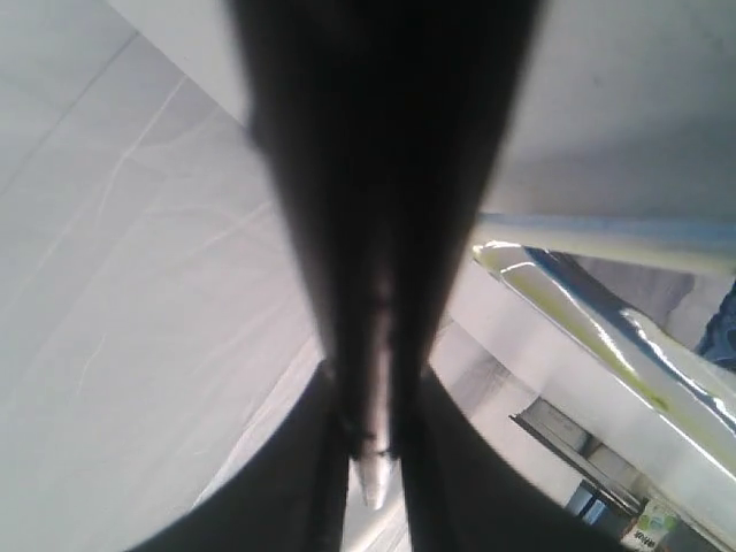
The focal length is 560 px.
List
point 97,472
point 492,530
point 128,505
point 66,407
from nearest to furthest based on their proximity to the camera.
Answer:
point 492,530 < point 66,407 < point 97,472 < point 128,505

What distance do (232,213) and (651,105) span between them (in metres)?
0.517

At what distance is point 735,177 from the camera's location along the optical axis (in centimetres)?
7.3

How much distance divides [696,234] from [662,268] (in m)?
0.012

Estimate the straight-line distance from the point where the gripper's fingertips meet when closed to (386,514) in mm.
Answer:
1076

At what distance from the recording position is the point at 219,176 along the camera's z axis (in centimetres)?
53.4

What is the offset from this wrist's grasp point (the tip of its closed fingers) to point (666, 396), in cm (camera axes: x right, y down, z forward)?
(9.2, 1.4, 6.0)

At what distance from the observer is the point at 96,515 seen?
60.9 centimetres

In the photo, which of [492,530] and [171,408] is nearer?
[492,530]

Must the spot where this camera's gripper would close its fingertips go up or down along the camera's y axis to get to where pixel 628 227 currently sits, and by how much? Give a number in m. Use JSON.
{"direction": "up", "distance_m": 0.035}

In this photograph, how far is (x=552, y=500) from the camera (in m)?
0.070

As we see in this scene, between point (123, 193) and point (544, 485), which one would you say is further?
point (544, 485)

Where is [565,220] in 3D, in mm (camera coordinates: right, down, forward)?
(35, -5, 100)

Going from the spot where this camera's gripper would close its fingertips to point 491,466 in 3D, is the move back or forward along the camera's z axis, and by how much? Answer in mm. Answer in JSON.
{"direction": "back", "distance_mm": 42}

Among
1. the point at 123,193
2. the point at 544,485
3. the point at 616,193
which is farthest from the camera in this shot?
the point at 544,485

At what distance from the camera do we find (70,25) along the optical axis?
0.407 metres

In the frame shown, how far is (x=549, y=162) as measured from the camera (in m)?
0.108

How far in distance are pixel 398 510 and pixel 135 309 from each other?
78.1 centimetres

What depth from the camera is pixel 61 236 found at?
1.526 ft

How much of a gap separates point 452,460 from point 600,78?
2.17 inches

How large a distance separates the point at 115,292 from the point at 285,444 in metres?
0.484

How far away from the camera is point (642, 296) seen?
135 millimetres

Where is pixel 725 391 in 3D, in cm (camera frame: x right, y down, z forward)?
(9.4, 3.7, 15.0)

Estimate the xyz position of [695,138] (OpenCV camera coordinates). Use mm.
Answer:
(41, -14, 71)

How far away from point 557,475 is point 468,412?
76.1 cm

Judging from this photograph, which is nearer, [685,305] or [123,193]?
[685,305]

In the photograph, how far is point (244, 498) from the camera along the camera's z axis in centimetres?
7.0
